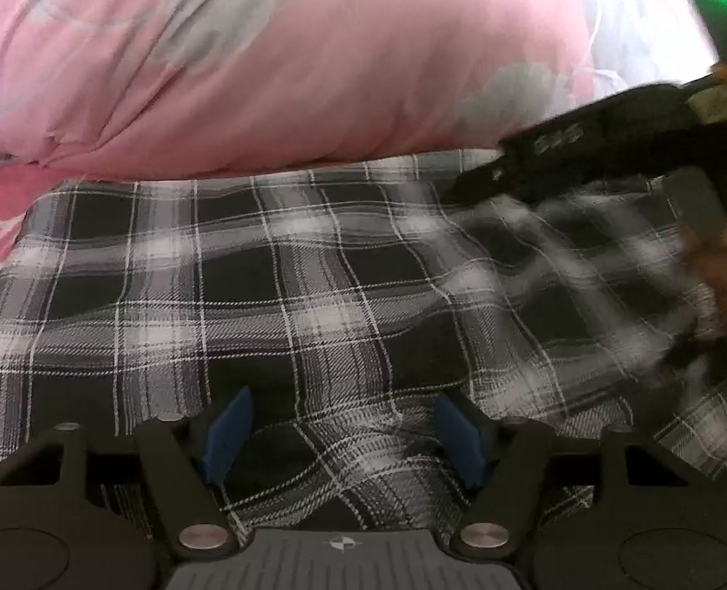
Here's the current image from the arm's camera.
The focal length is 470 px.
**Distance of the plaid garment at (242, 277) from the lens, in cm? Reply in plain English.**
The z-distance from the camera to the plaid garment at (242, 277) is 19.4 centimeters.

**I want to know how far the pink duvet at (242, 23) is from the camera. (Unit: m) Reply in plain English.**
Along the camera's viewing axis, the pink duvet at (242, 23) is 0.223 meters out.

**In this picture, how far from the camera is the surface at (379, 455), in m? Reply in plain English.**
The camera is separated from the surface at (379, 455) by 0.133 meters.

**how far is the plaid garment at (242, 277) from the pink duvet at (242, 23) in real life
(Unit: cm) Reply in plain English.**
The actual distance between the pink duvet at (242, 23) and the plaid garment at (242, 277) is close to 14.3 centimeters.

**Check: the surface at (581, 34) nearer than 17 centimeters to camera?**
No.

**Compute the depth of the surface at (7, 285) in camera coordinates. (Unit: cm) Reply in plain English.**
The surface at (7, 285) has a depth from the camera of 16.7 centimeters.

